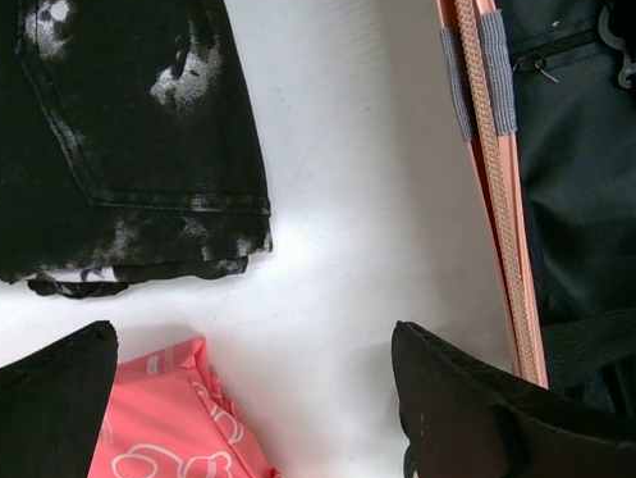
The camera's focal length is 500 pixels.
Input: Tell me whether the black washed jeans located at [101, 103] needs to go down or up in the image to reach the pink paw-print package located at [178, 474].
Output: down
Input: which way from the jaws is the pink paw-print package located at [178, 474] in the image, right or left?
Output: left
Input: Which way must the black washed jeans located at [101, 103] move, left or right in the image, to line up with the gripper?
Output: right
